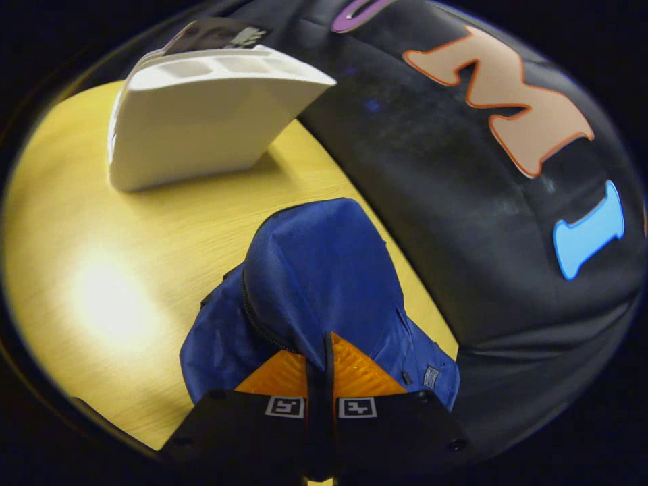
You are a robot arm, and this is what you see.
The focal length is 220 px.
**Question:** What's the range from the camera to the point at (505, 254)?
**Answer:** 345 millimetres.

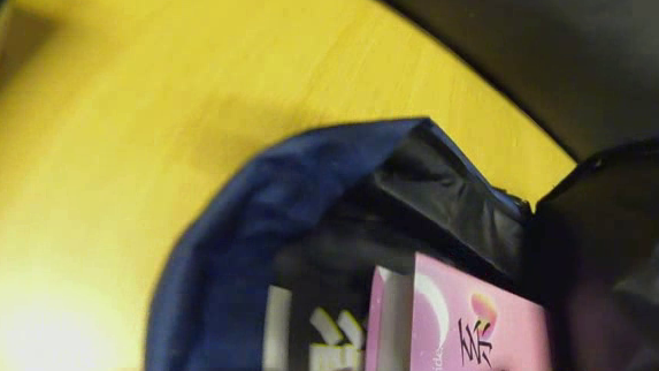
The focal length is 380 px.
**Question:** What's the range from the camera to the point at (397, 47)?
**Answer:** 324 millimetres.

